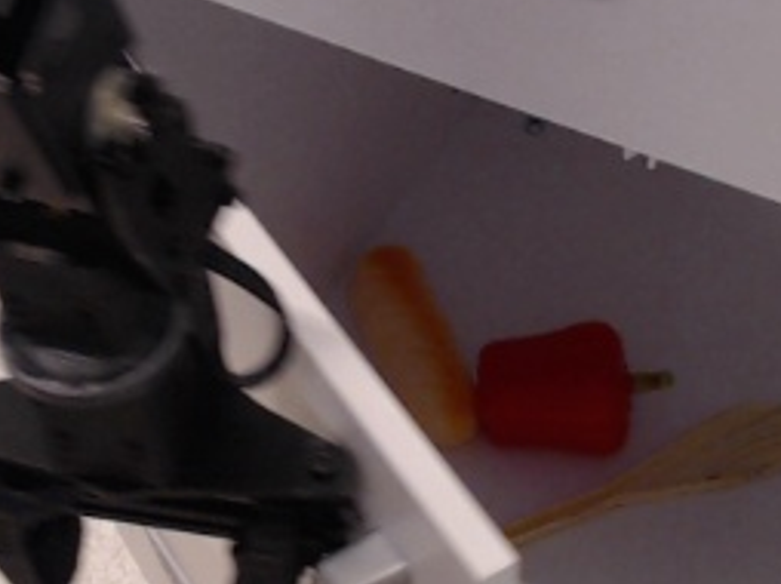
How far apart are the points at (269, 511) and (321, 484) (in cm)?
1.7
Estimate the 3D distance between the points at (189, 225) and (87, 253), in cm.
2.4
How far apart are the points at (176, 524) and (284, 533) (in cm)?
3.0
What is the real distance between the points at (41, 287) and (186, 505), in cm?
8.8
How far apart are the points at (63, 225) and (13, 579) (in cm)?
13.3
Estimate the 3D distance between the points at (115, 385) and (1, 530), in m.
0.080
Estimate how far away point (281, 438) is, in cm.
42.2
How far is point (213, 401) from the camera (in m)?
0.429
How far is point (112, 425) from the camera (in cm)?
39.9
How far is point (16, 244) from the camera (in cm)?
35.9
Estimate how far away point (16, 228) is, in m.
0.362
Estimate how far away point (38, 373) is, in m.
0.381
